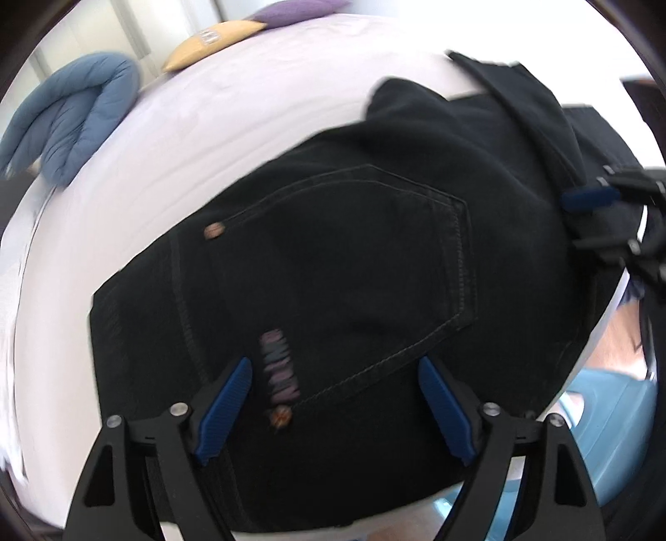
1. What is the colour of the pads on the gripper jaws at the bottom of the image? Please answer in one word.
Blue
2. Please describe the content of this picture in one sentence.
A dark garment with a stitched pocket lies on a pale, cloth-covered surface, with two gripper jaws in the foreground and some soft furnishings in the background.
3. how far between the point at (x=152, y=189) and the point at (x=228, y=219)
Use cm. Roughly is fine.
16 centimeters
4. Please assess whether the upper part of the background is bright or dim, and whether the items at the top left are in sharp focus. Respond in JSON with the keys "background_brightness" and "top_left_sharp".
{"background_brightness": "bright", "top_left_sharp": false}
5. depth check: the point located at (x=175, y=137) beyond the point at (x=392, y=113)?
yes
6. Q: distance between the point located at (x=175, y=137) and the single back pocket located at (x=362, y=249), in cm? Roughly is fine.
33 centimeters
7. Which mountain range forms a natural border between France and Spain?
The Pyrenees
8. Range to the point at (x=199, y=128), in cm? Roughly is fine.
26 centimeters
